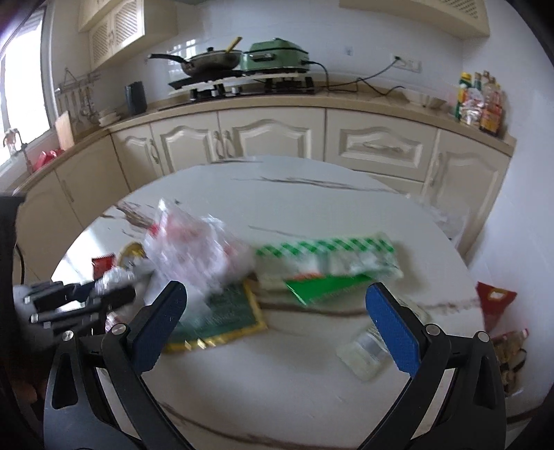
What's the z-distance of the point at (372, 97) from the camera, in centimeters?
76.5 centimeters

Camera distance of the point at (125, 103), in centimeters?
137.6 centimeters

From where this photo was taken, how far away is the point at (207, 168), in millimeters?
406 millimeters

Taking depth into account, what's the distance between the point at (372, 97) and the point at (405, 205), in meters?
0.761 meters

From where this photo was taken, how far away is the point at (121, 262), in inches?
7.6 inches

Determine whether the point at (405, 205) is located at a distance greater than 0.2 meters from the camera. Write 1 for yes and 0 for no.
1

